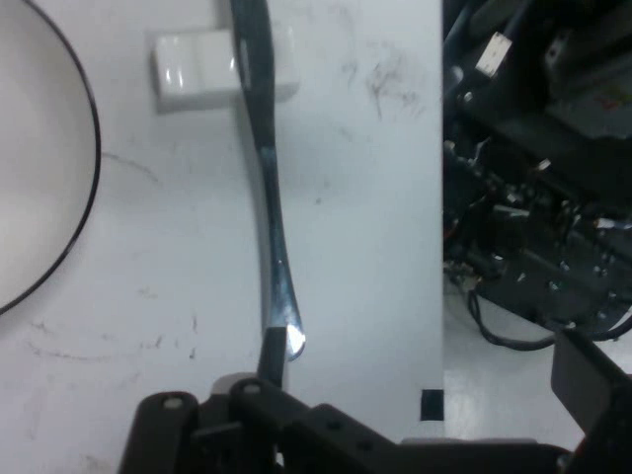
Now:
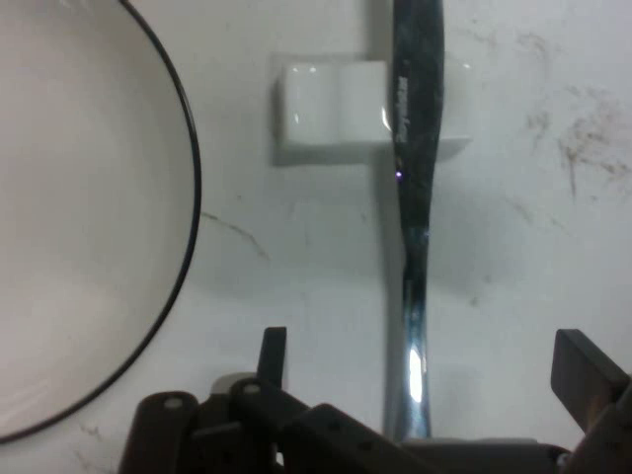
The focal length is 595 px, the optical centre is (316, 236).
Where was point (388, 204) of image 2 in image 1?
[247, 137]
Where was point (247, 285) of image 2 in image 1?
[147, 206]
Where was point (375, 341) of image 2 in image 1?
[249, 238]
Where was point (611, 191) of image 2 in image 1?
[406, 113]
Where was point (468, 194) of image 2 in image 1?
[305, 124]
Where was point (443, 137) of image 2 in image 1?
[278, 83]
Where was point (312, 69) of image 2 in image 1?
[176, 39]
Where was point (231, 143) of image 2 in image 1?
[122, 100]
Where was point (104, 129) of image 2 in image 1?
[22, 97]
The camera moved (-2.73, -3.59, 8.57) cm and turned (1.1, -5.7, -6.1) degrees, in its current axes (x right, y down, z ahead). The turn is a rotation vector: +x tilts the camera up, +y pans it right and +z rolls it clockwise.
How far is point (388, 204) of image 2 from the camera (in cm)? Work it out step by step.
Same point in image 1: (247, 137)
Lens distortion: small
With the camera's turn undone = (247, 137) rotated by (-1.1, 5.7, 6.1) degrees = (317, 146)
Disparity in x = 317 − 388 = -71 px
Pixels from centre = 317 − 316 = 1 px
Depth = (focal length × move right − pixels from centre × move ahead) / disparity = (595 × (-2.73) − 1 × 8.57) / (-71) = (-1624.35 − 8.57) / (-71) = -1632.92 / (-71) = 23.0 cm
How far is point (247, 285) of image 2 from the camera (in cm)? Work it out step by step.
Same point in image 1: (147, 206)
Lens distortion: small
With the camera's turn undone = (147, 206) rotated by (-1.1, 5.7, 6.1) degrees = (213, 204)
Disparity in y = 204 − 285 = -81 px
Pixels from centre = 204 − 236 = -32 px
Depth = (focal length × move down − pixels from centre × move ahead) / disparity = (595 × (-3.59) − (-32) × 8.57) / (-81) = (-2136.05 − (-274.24)) / (-81) = -1861.81 / (-81) = 23.0 cm
